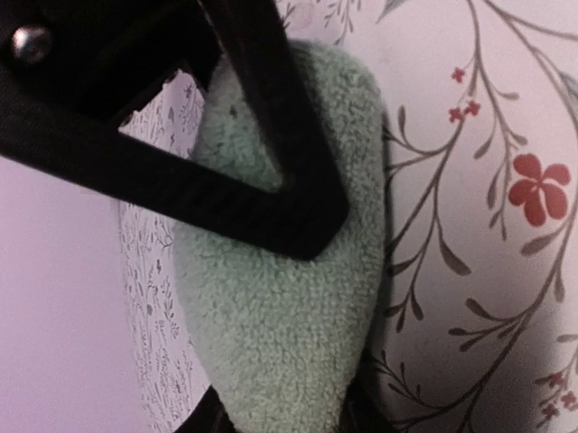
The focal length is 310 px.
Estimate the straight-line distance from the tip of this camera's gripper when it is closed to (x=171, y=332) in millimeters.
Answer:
217

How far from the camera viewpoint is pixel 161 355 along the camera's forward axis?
31.1cm

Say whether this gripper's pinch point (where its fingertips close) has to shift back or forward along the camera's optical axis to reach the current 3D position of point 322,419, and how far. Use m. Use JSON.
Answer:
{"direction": "back", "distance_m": 0.031}

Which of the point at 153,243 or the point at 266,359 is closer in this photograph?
the point at 266,359

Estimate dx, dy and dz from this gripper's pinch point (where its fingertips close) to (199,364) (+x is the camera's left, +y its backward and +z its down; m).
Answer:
(0.067, -0.117, 0.065)

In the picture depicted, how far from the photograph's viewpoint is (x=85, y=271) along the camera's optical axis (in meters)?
0.503

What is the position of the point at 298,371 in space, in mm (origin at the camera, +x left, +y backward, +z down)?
(-3, -63, 36)

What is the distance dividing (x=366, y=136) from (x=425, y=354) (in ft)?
0.202

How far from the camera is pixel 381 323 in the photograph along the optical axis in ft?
0.286

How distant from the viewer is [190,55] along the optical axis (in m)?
0.081

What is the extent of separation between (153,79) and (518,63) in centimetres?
9.8

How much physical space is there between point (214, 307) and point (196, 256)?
12 mm

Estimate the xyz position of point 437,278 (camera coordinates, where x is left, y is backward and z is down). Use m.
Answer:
(-0.040, -0.073, 0.017)

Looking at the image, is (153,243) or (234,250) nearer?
(234,250)

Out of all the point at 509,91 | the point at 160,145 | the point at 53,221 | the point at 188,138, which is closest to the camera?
the point at 509,91

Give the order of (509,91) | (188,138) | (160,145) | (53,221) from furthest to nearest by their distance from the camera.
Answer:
(53,221) → (160,145) → (188,138) → (509,91)

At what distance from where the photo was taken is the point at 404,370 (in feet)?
0.259

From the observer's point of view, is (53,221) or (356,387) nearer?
(356,387)

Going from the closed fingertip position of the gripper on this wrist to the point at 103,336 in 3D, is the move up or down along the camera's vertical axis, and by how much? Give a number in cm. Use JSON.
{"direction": "down", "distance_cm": 19.0}

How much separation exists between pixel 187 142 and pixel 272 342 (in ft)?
0.641

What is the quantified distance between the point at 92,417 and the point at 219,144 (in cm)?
66.8

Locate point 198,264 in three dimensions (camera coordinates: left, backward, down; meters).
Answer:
(0.020, -0.066, 0.012)

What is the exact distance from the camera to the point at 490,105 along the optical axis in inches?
2.40

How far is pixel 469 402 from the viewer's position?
0.061 m

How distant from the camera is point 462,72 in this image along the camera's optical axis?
2.59 inches

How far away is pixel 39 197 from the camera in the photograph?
0.469 m
